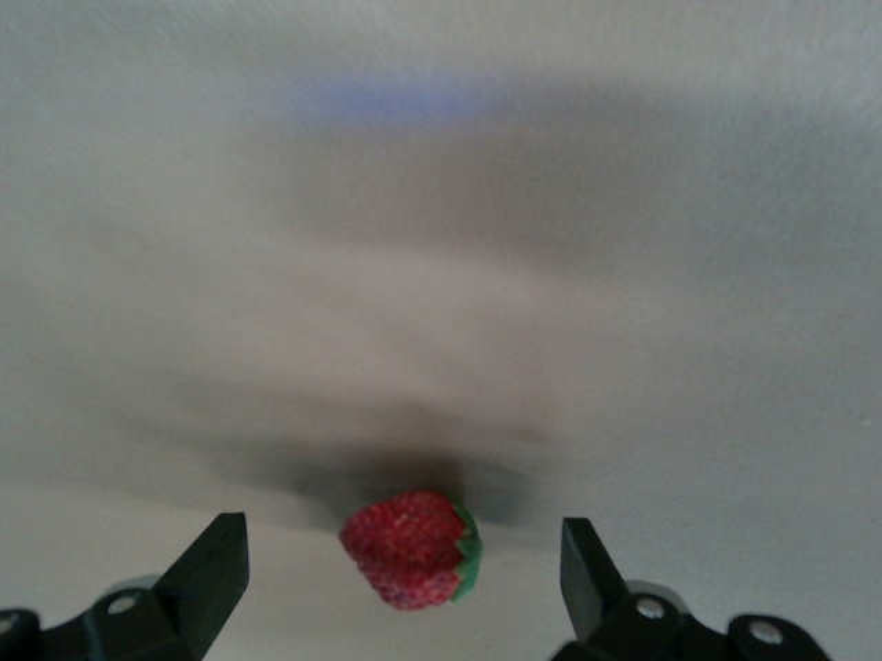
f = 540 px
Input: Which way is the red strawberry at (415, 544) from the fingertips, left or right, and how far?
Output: right by 0.1 inches
